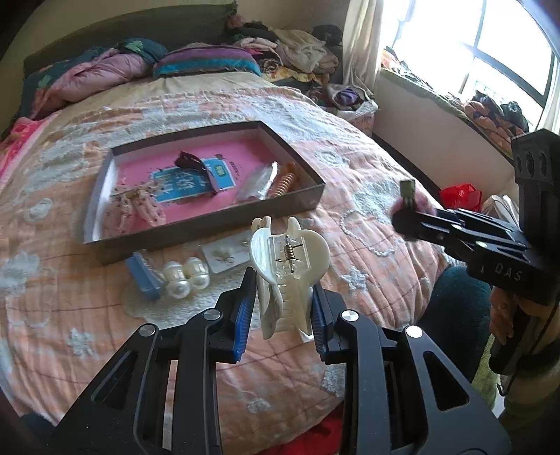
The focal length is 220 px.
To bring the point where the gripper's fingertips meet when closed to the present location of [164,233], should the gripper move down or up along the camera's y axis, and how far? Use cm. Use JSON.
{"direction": "up", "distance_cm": 2.3}

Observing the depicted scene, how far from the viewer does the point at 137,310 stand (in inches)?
6.55

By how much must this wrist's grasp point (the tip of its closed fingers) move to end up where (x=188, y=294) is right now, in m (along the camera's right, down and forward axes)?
(-0.091, 0.037, 0.064)

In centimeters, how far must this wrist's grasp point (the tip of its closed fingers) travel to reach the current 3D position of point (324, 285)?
11.8

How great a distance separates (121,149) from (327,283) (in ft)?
1.308

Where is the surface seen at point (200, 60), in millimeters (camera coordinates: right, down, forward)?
(-429, -882, 868)

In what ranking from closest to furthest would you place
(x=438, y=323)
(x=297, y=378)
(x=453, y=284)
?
1. (x=297, y=378)
2. (x=438, y=323)
3. (x=453, y=284)

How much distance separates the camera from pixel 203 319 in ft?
0.245

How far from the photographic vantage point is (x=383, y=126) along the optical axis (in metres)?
1.562

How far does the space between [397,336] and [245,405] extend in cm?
15.9

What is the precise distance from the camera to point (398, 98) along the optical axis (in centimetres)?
133.1

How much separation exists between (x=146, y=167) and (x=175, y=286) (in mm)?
239

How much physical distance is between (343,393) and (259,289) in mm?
201

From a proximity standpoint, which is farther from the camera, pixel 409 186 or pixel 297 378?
pixel 297 378

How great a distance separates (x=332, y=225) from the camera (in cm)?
28.8

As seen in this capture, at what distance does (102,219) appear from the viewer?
8.37 inches

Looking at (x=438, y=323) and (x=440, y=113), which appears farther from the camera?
(x=440, y=113)

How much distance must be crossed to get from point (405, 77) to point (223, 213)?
73.71 inches

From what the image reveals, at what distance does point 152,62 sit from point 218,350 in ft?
4.684

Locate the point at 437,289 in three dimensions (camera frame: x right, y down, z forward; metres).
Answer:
(0.242, 0.102, 0.253)

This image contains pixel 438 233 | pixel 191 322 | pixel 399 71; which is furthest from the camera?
pixel 399 71

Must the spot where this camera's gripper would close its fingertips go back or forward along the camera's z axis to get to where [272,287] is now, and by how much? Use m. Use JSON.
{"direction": "back", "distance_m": 0.035}

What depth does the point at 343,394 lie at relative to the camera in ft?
0.597

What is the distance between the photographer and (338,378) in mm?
178

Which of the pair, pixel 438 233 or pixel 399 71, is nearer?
pixel 438 233

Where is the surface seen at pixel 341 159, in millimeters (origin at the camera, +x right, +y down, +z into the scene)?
(128, -133, 422)

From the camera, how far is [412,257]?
28.4 cm
